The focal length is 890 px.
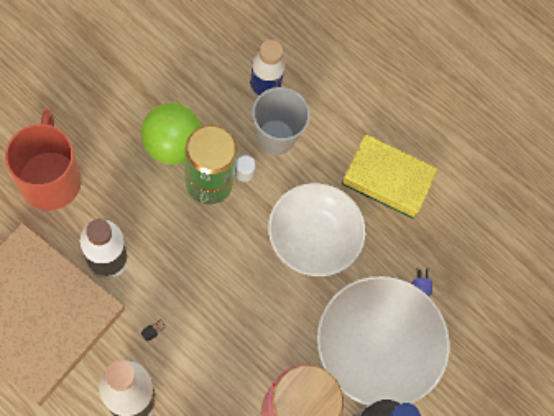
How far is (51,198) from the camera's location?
115.8cm

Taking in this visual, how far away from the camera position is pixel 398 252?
4.024 feet

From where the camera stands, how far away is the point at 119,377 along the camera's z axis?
35.69 inches

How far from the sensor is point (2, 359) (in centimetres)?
110.1

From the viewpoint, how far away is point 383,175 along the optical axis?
123.0 cm

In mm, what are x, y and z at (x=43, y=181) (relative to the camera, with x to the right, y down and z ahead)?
(-318, -35, 1207)

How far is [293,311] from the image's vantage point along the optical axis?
3.886 ft

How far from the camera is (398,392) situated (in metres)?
1.140

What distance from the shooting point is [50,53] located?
1275mm

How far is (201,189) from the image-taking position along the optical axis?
3.841ft

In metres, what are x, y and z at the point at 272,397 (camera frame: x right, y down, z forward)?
(-0.006, 0.220, 1.020)
